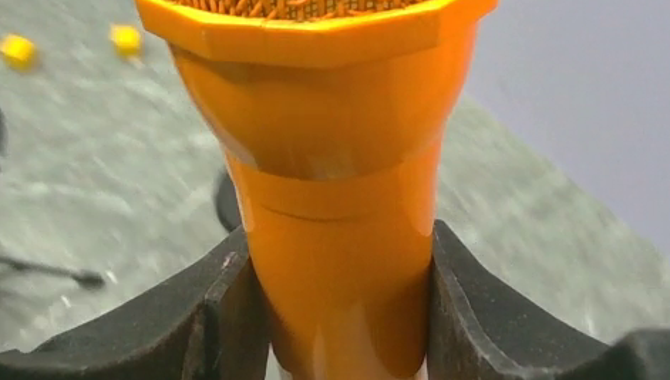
<question>Depth estimate for pixel (556,81), please.
(A) 0.183 m
(B) 0.350 m
(C) 0.669 m</question>
<answer>(C)</answer>
<question>How far away from the viewer does pixel (98,143) sit?
(A) 0.665 m
(B) 1.235 m</question>
<answer>(A)</answer>
<question>Which has more distance from the camera: pixel (515,24) or pixel (453,275)?
(A) pixel (453,275)
(B) pixel (515,24)</question>
<answer>(B)</answer>
<question>Please give distance of pixel (556,81) from pixel (453,275).
(A) 0.317 m
(B) 0.625 m</question>
<answer>(B)</answer>
<question>Could you estimate how far pixel (613,120) is from the camera?
(A) 2.184 m
(B) 0.646 m
(C) 1.455 m
(D) 0.969 m</question>
<answer>(B)</answer>
<question>Give me the range from the camera to pixel (548,187).
(A) 0.214 m
(B) 0.322 m
(C) 0.726 m
(D) 0.483 m</question>
<answer>(C)</answer>
<question>What is the distance between the camera and pixel (226,73)?
(A) 0.038 m
(B) 0.069 m</question>
<answer>(B)</answer>
